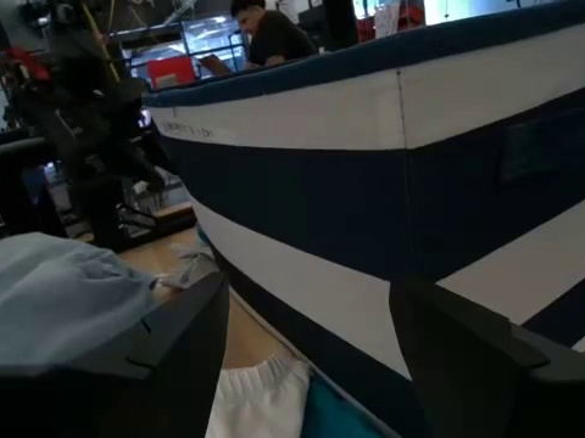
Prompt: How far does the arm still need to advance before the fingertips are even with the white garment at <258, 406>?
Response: 4.6 inches

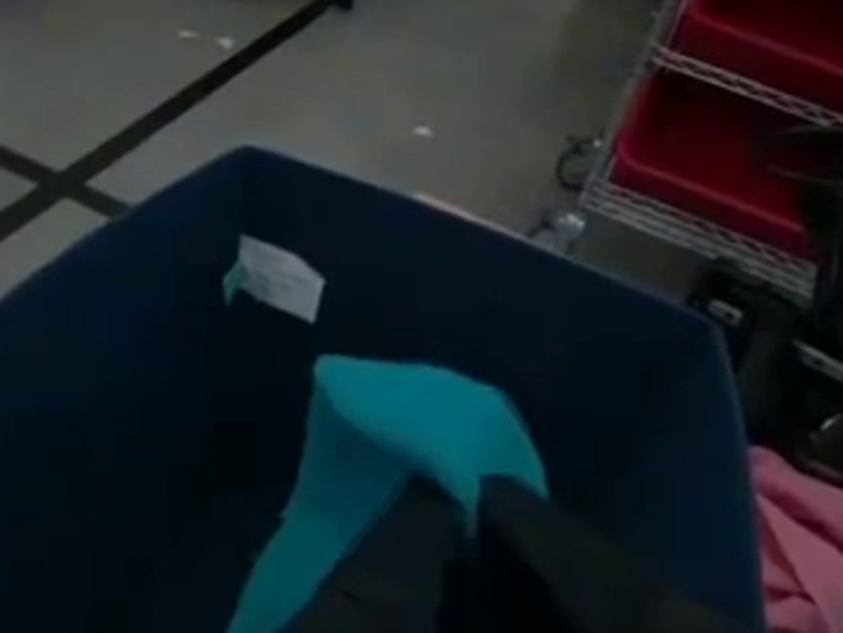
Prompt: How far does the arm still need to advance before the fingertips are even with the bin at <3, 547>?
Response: 7.8 inches

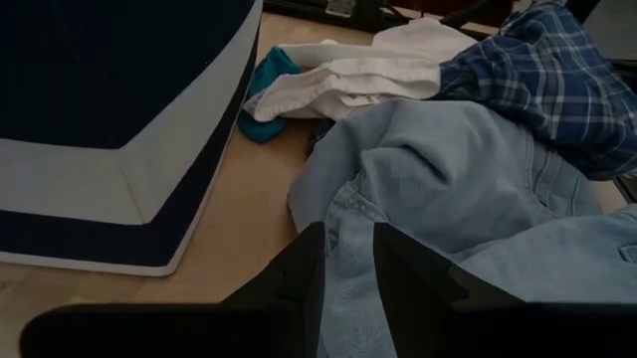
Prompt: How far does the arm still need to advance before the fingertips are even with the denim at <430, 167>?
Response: 3.9 inches

